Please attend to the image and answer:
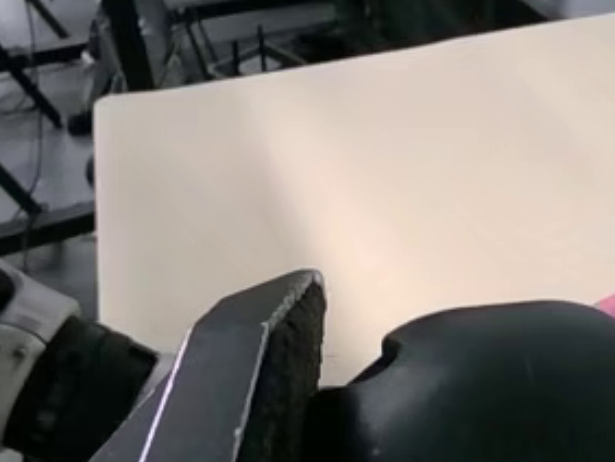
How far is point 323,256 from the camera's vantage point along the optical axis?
2.001ft

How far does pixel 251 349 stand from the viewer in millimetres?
75

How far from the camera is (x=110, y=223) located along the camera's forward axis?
26.92 inches

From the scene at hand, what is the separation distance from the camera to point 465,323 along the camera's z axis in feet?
0.279

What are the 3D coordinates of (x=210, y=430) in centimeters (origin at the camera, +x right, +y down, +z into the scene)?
(-0.7, 1.5, 6.7)

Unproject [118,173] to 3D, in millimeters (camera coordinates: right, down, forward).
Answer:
(-158, -49, 745)

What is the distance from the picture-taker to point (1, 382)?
0.334 m

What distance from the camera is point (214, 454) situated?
0.065 m

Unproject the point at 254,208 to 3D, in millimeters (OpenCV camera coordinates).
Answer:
(-40, -18, 673)

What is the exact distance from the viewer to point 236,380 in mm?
72

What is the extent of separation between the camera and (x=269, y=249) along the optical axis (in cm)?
62.7

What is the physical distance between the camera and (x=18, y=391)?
1.101 ft
